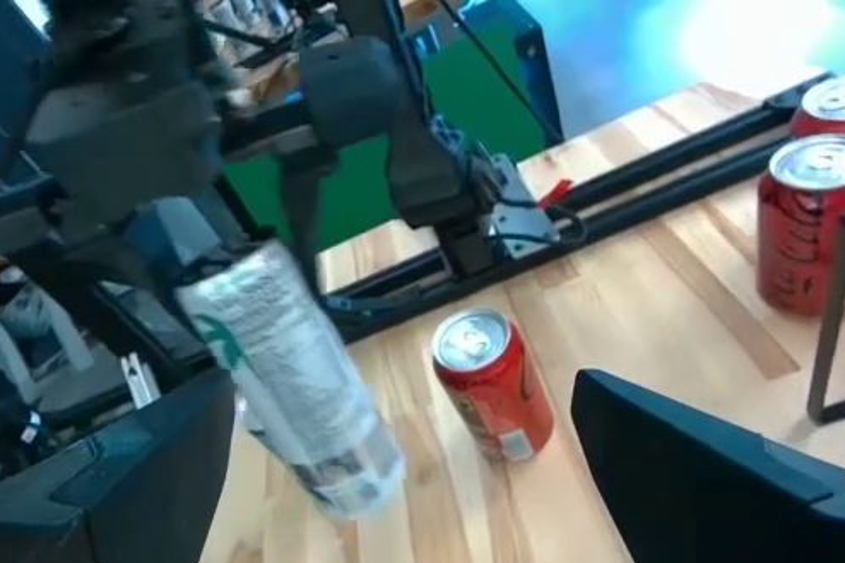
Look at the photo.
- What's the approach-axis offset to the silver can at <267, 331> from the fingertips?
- 131 mm
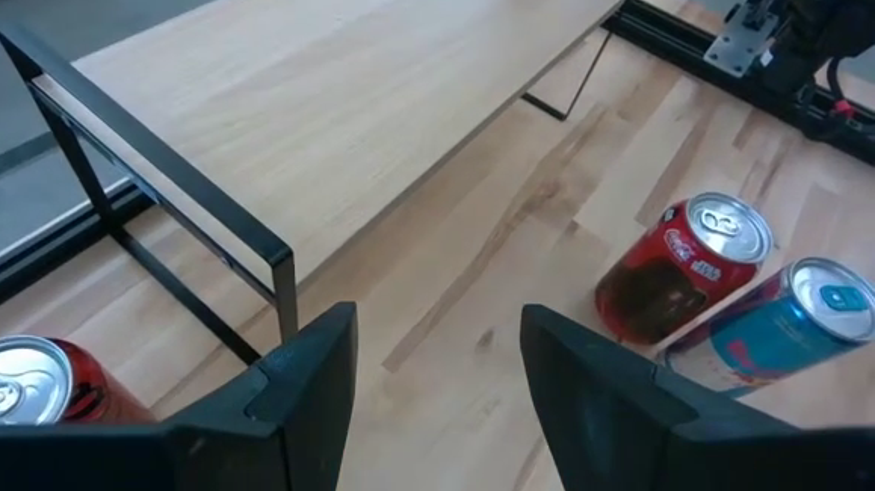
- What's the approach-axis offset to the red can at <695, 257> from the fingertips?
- 178 mm
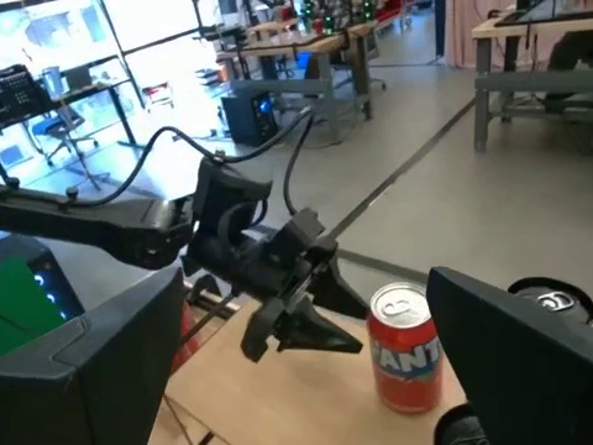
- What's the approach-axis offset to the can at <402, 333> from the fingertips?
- 187 mm
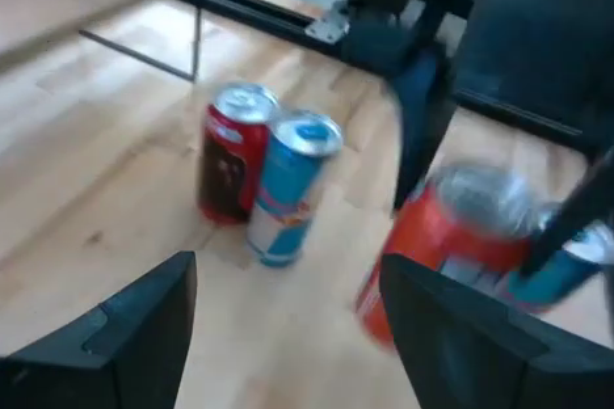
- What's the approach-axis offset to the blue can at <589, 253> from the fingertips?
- 138 mm
